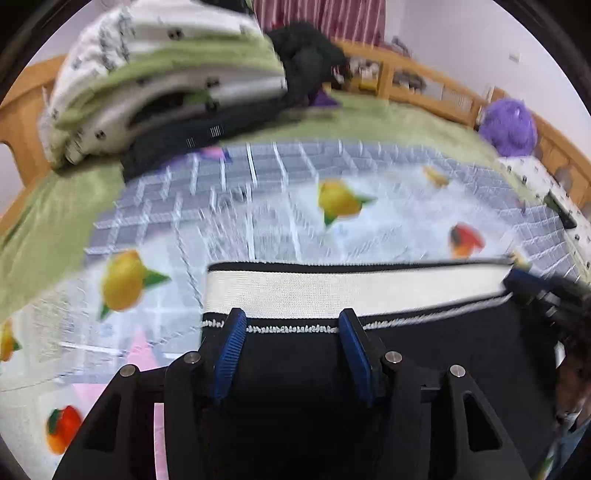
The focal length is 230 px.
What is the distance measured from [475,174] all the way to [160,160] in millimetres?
702

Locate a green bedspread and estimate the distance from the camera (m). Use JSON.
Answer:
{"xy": [388, 122], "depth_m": 0.560}

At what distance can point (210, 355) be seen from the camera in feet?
0.253

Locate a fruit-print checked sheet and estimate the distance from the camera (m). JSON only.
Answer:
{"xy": [258, 221], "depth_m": 0.231}

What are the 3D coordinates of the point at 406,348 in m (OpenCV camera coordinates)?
(0.077, 0.061, 0.130)

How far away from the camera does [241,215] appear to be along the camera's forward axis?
0.237 metres

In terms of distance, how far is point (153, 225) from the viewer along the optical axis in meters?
0.224

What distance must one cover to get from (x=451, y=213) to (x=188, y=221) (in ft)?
1.168

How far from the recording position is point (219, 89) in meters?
0.319

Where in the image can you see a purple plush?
(509,125)

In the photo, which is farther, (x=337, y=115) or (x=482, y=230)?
(x=337, y=115)

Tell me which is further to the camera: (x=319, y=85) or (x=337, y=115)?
(x=337, y=115)

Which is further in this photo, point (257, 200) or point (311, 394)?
point (257, 200)

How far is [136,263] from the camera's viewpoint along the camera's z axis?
18.6cm

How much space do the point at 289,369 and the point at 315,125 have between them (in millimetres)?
503

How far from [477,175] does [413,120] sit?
1.188 feet

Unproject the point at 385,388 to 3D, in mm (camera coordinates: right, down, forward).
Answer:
(32, 45, 63)

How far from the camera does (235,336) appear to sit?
0.319 ft

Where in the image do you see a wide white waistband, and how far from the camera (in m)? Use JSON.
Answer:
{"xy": [332, 291], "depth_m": 0.144}

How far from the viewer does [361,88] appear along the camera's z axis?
1.266 m

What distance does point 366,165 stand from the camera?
1.121ft
